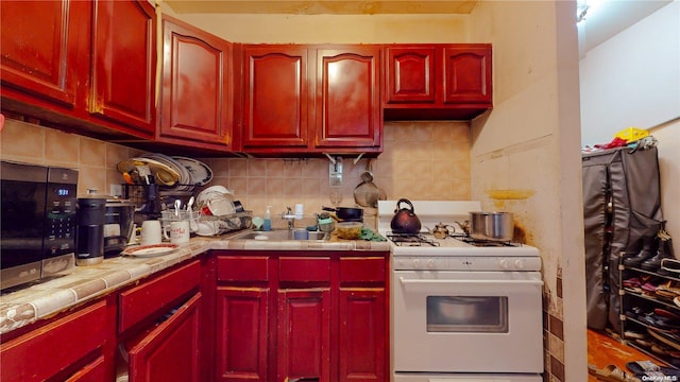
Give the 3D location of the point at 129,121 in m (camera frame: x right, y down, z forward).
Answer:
(-1.00, -0.33, 1.15)

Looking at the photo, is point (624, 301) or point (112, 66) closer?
point (112, 66)

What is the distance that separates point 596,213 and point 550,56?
1.77 m

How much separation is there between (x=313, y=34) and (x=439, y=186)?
1622mm

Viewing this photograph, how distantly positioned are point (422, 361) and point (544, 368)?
22.8 inches

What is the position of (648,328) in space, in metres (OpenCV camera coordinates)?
(2.25, 1.01, 1.76)

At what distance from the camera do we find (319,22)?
2.00 meters

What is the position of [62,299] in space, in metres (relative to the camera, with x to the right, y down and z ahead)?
(-0.69, 0.27, 0.60)

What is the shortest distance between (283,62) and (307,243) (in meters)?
1.22

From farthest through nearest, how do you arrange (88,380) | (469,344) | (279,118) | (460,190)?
(460,190), (279,118), (469,344), (88,380)

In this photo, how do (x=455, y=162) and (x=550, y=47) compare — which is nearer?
(x=550, y=47)

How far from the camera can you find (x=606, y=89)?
7.70 feet

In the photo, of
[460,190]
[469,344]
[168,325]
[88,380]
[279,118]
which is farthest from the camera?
[460,190]

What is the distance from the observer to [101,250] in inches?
35.6

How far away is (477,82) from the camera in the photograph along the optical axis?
5.41 ft

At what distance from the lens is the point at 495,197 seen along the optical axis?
1.55m

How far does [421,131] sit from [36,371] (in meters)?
2.15

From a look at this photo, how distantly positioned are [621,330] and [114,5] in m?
3.85

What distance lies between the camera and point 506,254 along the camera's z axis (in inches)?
45.6

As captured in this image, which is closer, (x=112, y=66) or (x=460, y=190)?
(x=112, y=66)

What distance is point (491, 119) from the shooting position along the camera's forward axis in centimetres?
165

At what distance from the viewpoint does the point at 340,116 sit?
64.2 inches

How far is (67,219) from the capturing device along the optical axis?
777 mm
